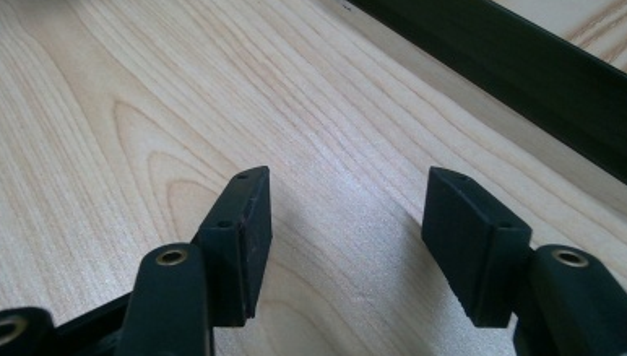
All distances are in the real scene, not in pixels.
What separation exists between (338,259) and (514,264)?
0.159 ft

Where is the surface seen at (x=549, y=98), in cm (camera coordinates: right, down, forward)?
(8.0, -2.7, 11.8)

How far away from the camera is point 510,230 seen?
6.6cm

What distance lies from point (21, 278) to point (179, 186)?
0.050m

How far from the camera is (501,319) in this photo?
71 mm

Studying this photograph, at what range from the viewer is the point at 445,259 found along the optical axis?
0.275ft

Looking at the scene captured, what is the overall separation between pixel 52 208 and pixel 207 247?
7.9 cm

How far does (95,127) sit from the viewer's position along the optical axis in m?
0.130

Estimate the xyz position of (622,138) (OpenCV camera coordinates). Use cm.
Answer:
(9.6, -1.2, 10.7)

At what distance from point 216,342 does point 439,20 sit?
13.4cm

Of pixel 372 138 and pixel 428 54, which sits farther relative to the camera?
pixel 428 54

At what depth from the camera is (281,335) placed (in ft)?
0.306

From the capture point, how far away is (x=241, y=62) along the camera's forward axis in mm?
147

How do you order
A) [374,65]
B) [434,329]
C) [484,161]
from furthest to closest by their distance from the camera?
1. [374,65]
2. [484,161]
3. [434,329]

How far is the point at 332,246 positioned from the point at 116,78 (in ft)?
0.364

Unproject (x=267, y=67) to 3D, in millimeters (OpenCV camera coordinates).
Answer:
(-19, -45, 146)

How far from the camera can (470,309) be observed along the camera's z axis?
0.073 metres

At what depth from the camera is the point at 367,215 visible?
0.363 ft

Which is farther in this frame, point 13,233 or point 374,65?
point 374,65

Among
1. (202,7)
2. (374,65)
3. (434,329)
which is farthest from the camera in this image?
(202,7)

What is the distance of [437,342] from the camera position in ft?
0.300

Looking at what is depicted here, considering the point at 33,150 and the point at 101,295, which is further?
the point at 33,150

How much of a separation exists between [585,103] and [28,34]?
22.1 cm
